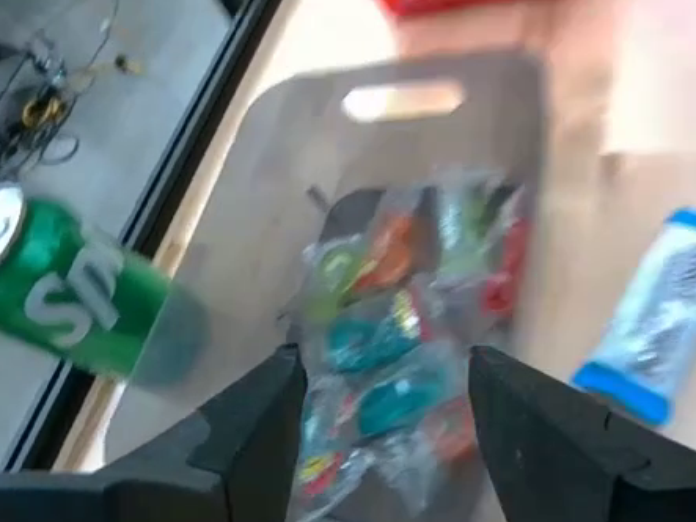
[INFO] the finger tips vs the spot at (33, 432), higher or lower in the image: higher
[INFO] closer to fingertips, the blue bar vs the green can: blue bar
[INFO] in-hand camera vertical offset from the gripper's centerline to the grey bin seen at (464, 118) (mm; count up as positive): +45
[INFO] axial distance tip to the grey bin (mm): 144
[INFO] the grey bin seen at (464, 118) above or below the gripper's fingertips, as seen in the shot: above
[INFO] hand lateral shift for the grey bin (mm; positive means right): +45
